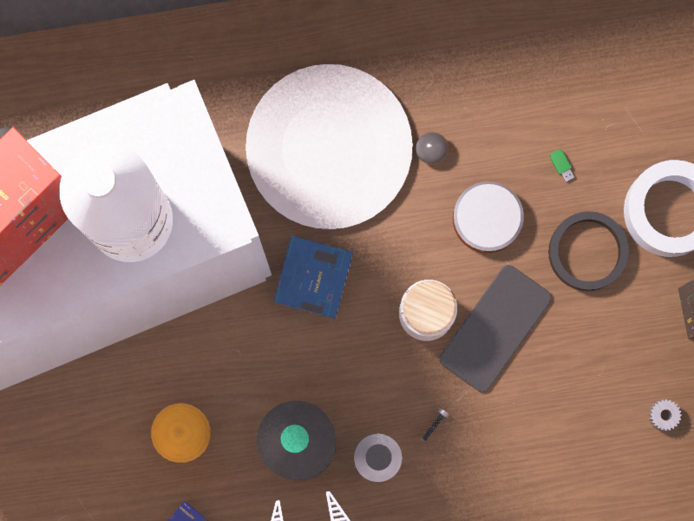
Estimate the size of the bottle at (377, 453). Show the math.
Actual span ≈ 5.4 cm
Edge pixels: (377, 434), (377, 481)
Span in pixels = 481 - 434 = 47 px
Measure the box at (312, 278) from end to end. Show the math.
Actual span ≈ 8.2 cm
Edge pixels: (304, 310), (322, 244)
Span in pixels = √((322 - 304)² + (310 - 244)²) = 68 px
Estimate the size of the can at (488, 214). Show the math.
Actual span ≈ 8.6 cm
Edge pixels: (488, 181), (488, 253)
Span in pixels = 253 - 181 = 72 px
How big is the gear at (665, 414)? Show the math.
Actual span ≈ 3.9 cm
Edge pixels: (649, 419), (680, 411)
Span in pixels = √((680 - 649)² + (419 - 411)²) = 32 px
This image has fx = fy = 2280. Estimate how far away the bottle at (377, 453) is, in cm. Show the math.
Distance = focal length × actual span / span in pixels = 2280 × 5.4 / 47 = 262.0 cm
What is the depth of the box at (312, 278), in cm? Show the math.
Distance = focal length × actual span / span in pixels = 2280 × 8.2 / 68 = 274.9 cm
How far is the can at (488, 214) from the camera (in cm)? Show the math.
Distance = focal length × actual span / span in pixels = 2280 × 8.6 / 72 = 272.3 cm
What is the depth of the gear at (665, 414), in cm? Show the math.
Distance = focal length × actual span / span in pixels = 2280 × 3.9 / 32 = 277.9 cm
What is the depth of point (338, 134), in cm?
280.6
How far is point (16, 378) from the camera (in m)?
2.715
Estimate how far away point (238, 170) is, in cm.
280.5
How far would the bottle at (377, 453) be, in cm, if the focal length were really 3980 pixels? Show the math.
Distance = focal length × actual span / span in pixels = 3980 × 5.4 / 47 = 457.3 cm
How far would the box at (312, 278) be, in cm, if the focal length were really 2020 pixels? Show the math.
Distance = focal length × actual span / span in pixels = 2020 × 8.2 / 68 = 243.6 cm
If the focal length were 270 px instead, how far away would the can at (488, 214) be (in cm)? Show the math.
Distance = focal length × actual span / span in pixels = 270 × 8.6 / 72 = 32.2 cm
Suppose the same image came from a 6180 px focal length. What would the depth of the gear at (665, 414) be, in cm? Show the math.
Distance = focal length × actual span / span in pixels = 6180 × 3.9 / 32 = 753.2 cm
